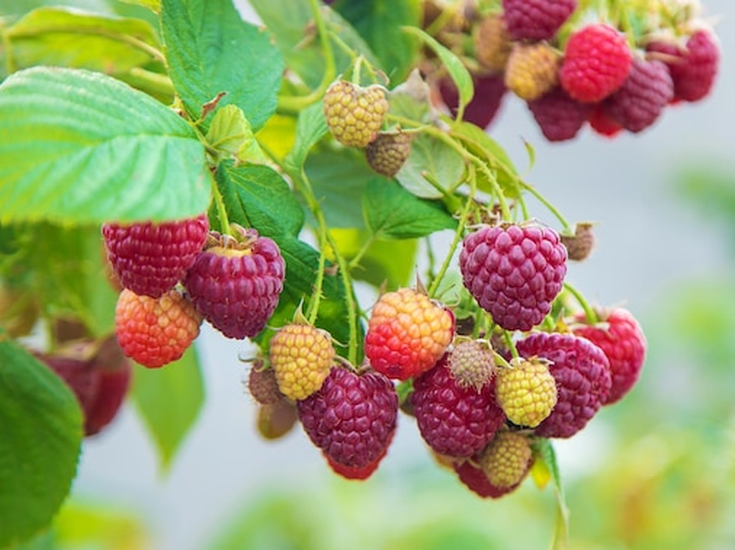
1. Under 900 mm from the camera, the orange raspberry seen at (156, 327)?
Yes.
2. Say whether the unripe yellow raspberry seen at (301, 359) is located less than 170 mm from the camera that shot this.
No.
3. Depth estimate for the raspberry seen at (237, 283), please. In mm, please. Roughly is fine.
368
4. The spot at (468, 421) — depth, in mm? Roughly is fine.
399
